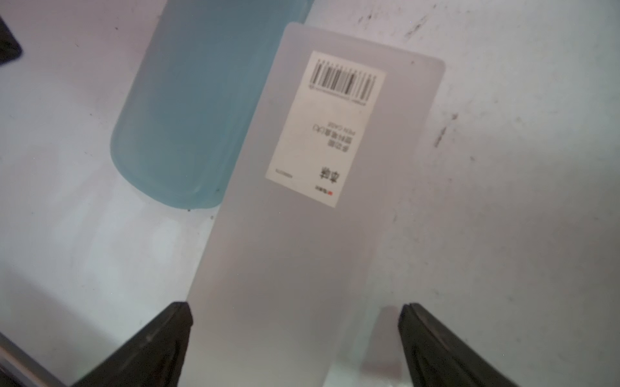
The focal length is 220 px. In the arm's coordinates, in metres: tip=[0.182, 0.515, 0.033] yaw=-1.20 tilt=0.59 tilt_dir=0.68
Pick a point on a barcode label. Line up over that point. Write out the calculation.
Barcode label: at (327, 127)
Spot straight below the gripper: (311, 301)
Error right in the image ≈ 0.012 m
Error up in the image ≈ 0.077 m
Image right, in the arm's axes = (cos(yaw), sin(yaw)) = (cos(-1.20), sin(-1.20)) = (0.362, -0.932)
Image up, in the arm's axes = (-sin(yaw), cos(yaw)) = (0.932, 0.362)
Move = error right · image right + error up · image up = 0.012 · (0.362, -0.932) + 0.077 · (0.932, 0.362) = (0.076, 0.017) m
New position = tip + move = (0.182, 0.515) + (0.076, 0.017) = (0.258, 0.532) m
Distance to move = √(0.076² + 0.017²) = 0.078 m
Already lined up (within 0.02 m)? 0.078 ≥ 0.02, so no
